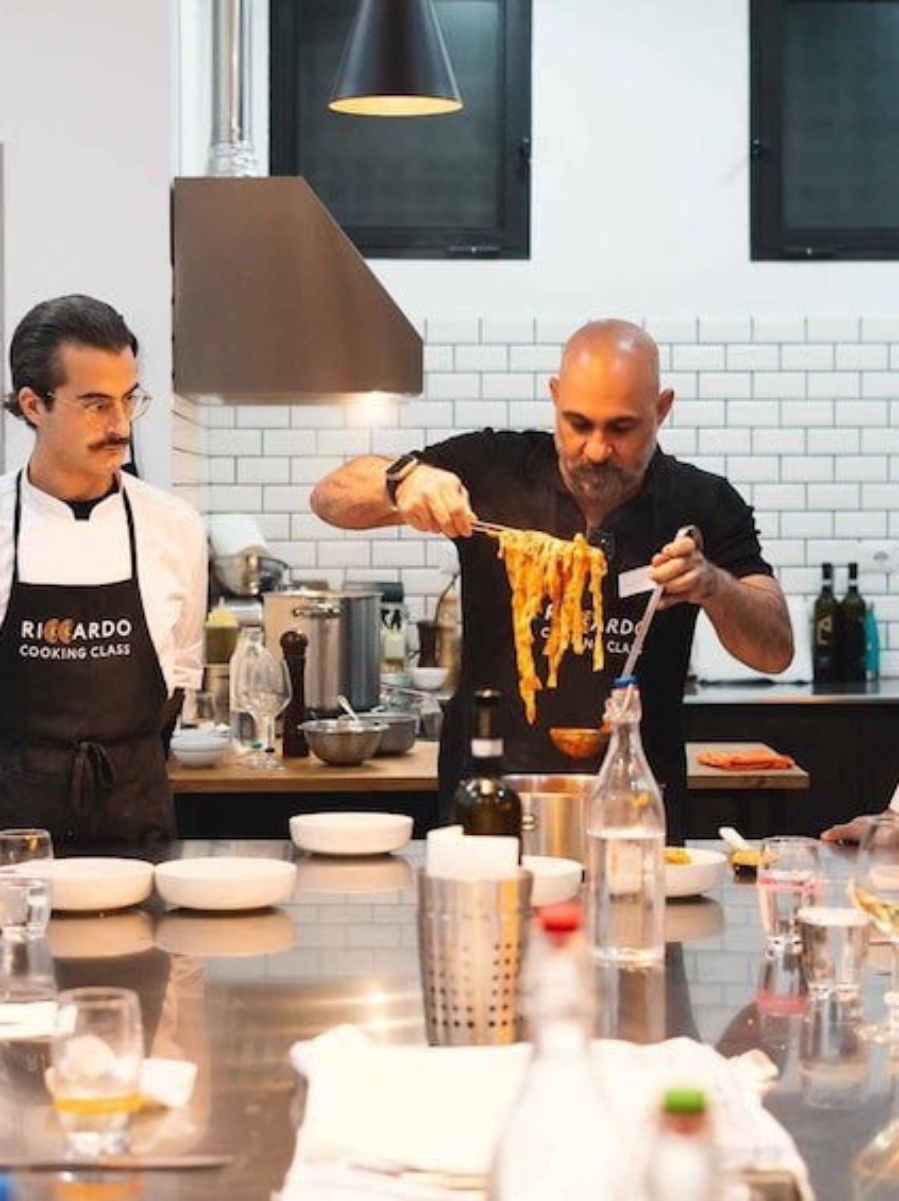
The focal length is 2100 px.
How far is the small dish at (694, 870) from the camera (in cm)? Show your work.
Edges: (664, 873), (731, 873)
True size ~ 10.3 cm
Size in pixels = 731 - 664 = 67 px
Distance = focal length * true size / size in pixels = 2100 * 10.3 / 67 = 322.8 cm
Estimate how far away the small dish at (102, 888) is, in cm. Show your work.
Edges: (51, 885), (153, 885)
True size ~ 15.1 cm
Size in pixels = 153 - 51 = 102 px
Distance = focal length * true size / size in pixels = 2100 * 15.1 / 102 = 310.9 cm
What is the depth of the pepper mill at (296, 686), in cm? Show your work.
Edges: (293, 629), (294, 758)
True size ~ 33.9 cm
Size in pixels = sqrt((294 - 293)**2 + (758 - 629)**2) = 129 px
Distance = focal length * true size / size in pixels = 2100 * 33.9 / 129 = 551.9 cm
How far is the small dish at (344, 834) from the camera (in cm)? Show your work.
Edges: (289, 834), (412, 834)
True size ~ 21.4 cm
Size in pixels = 412 - 289 = 123 px
Distance = focal length * true size / size in pixels = 2100 * 21.4 / 123 = 365.4 cm
